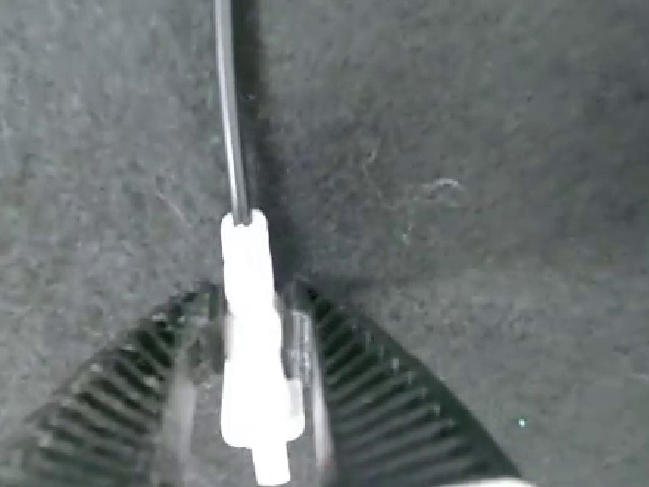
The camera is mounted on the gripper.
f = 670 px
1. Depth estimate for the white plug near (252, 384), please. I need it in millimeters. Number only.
118
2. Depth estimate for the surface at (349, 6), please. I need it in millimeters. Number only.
97
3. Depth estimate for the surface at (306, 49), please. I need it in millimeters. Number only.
100
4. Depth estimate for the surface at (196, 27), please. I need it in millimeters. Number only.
98
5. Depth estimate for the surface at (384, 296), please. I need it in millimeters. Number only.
127
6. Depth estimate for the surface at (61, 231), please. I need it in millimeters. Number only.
118
